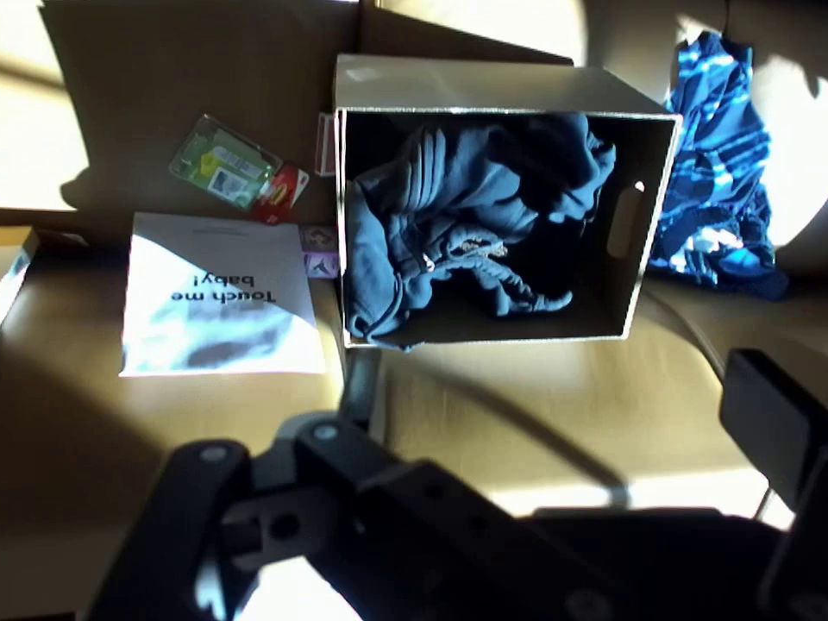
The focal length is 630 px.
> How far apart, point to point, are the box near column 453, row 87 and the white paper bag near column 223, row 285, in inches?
15.6in
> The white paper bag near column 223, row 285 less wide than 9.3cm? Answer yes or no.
no
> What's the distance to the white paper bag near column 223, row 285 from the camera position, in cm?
85.3cm
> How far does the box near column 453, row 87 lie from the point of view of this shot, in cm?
74.5cm
